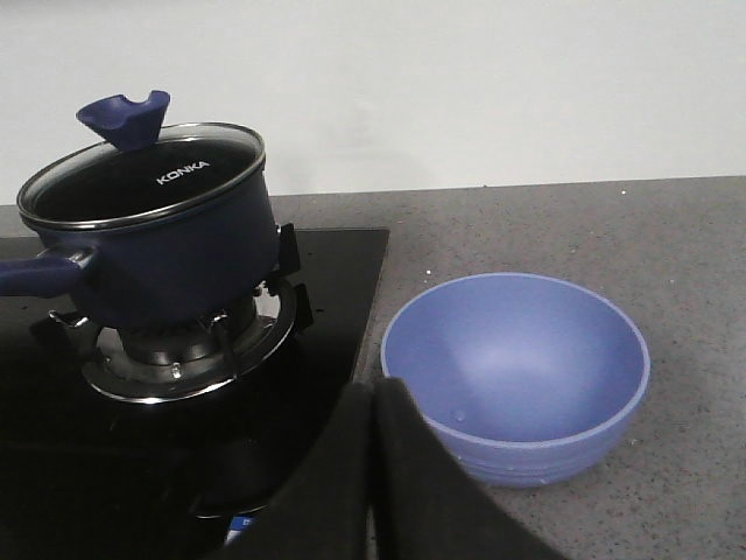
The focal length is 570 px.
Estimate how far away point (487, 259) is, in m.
0.549
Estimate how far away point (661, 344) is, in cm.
42.5
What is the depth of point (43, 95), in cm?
68.4
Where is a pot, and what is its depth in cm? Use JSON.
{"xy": [154, 224], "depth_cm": 35.1}
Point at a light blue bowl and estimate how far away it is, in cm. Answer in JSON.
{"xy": [525, 368], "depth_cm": 39.8}
